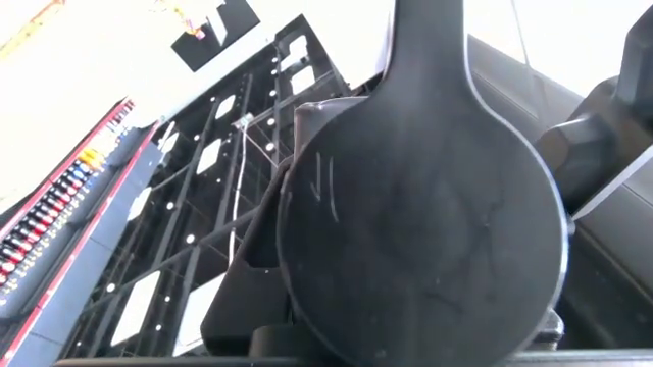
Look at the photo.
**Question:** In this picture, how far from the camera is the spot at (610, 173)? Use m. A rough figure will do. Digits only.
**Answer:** 0.21

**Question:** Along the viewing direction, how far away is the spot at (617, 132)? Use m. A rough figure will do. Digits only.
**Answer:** 0.21

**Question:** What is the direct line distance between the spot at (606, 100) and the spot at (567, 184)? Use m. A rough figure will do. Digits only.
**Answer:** 0.06

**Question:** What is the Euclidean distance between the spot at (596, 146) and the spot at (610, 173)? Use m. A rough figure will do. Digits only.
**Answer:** 0.02

